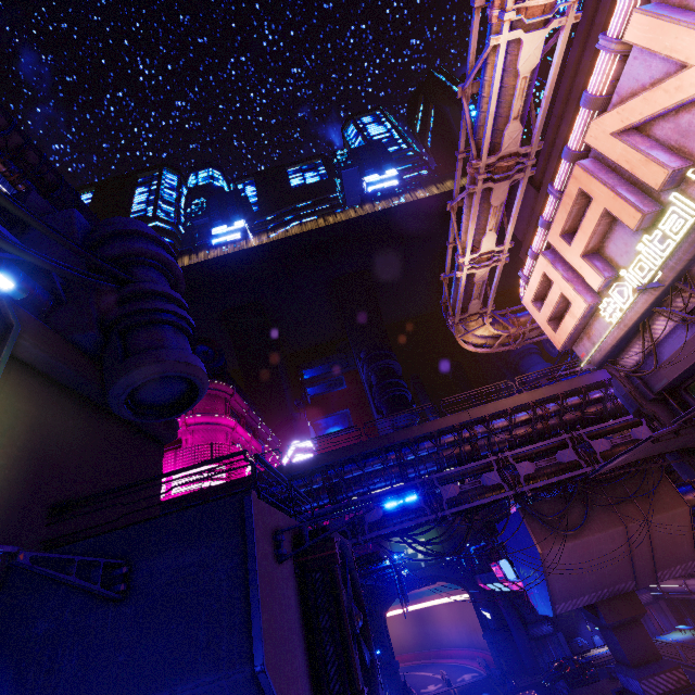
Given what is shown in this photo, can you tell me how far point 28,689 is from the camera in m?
5.77

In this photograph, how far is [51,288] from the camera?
11.0m

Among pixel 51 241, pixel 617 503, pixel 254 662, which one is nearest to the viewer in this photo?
pixel 254 662

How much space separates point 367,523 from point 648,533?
18178mm

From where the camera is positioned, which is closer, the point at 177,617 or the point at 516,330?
the point at 177,617

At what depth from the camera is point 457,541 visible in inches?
1984

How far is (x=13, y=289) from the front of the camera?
7457 mm

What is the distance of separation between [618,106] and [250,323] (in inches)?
2832

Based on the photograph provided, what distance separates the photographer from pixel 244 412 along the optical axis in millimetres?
48062

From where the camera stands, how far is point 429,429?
72.6ft

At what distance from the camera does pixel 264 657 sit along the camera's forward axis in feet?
18.1

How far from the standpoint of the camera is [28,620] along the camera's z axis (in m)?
6.34

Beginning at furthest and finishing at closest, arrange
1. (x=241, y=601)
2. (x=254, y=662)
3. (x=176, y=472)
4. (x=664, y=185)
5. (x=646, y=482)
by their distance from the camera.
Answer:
1. (x=646, y=482)
2. (x=664, y=185)
3. (x=176, y=472)
4. (x=241, y=601)
5. (x=254, y=662)

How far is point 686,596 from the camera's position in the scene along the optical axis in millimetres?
38094

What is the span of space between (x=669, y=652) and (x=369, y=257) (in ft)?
227

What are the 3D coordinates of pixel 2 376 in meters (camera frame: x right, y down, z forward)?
(-7.89, 0.66, 7.95)

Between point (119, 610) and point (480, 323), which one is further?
point (480, 323)

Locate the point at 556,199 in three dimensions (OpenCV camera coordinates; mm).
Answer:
(9038, -6408, 15023)

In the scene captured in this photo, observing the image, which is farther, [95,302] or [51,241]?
[51,241]

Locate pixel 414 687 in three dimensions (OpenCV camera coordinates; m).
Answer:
(9.65, 49.17, 50.19)

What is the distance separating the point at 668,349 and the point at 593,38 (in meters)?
12.4

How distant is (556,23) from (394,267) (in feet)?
222

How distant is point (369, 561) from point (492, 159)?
1799cm
